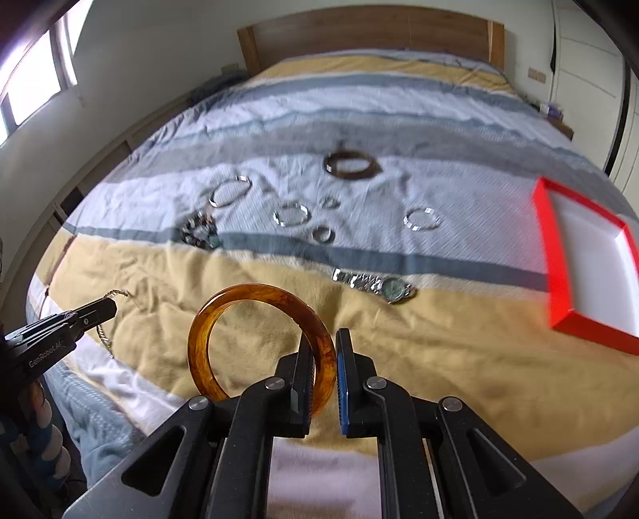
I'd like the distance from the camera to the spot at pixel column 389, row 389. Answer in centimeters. 7.2 cm
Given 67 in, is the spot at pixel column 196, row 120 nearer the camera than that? yes
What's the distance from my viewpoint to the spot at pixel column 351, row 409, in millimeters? 67 mm
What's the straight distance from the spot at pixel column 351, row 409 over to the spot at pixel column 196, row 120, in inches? 42.8 in
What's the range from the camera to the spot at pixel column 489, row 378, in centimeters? 14.3 cm
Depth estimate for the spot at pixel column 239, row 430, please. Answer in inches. 2.0 in
